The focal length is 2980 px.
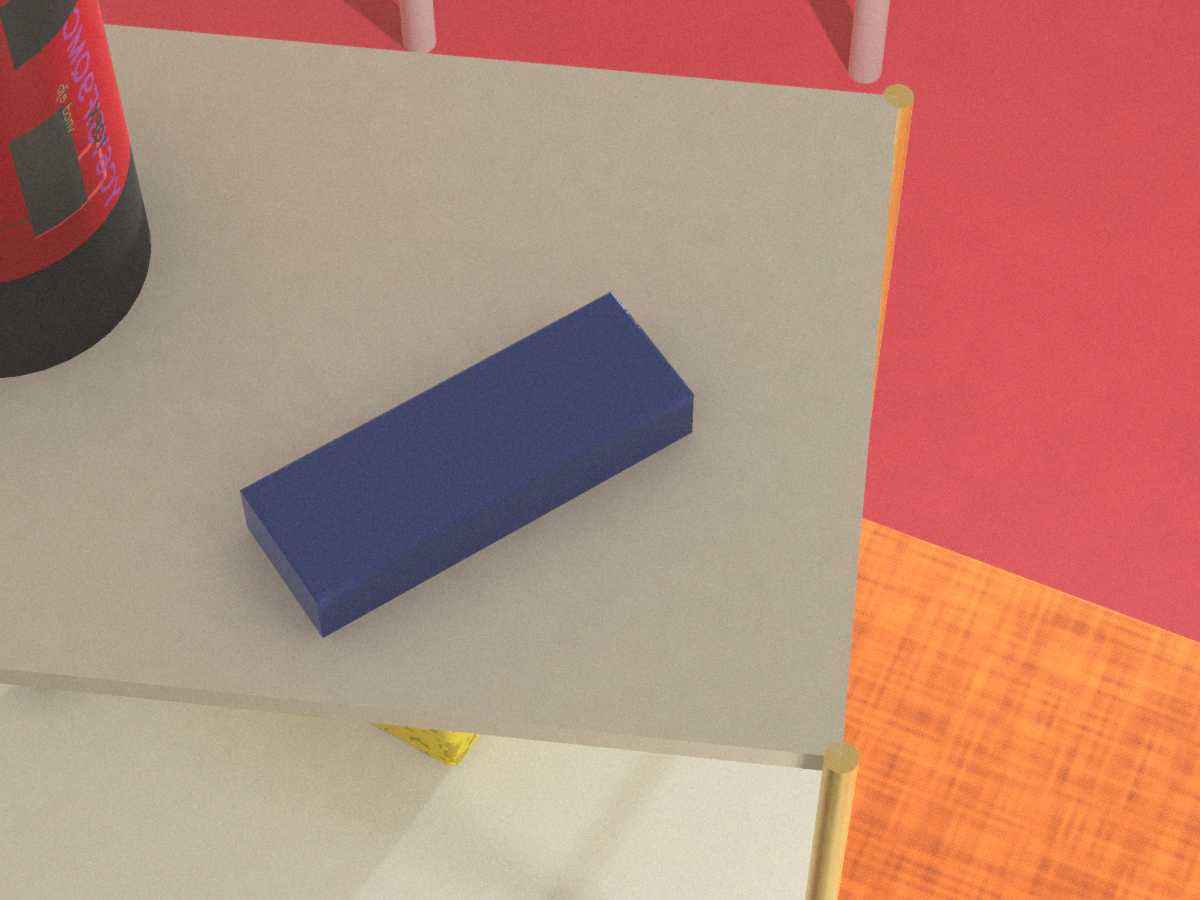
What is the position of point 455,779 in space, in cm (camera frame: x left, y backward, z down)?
(4.4, -90.0, 10.0)

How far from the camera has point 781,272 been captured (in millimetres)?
768

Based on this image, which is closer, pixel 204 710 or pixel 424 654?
pixel 424 654

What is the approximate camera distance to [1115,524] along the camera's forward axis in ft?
7.497

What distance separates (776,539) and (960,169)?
1778 mm

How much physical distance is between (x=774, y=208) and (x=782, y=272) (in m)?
0.021

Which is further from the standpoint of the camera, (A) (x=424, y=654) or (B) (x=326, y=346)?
(B) (x=326, y=346)

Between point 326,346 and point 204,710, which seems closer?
point 326,346

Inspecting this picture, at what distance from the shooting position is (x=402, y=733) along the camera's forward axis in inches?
35.47

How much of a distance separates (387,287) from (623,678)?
5.05 inches

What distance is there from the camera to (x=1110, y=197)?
2451mm

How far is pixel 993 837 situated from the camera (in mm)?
1311

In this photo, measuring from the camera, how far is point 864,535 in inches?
54.83

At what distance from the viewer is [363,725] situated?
91.0cm

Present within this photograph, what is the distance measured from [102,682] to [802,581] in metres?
0.169

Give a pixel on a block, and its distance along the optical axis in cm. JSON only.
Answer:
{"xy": [467, 462], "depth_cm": 71.5}

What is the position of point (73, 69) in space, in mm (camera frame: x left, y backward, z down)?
(121, -682, -87)

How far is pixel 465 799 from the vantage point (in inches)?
35.31
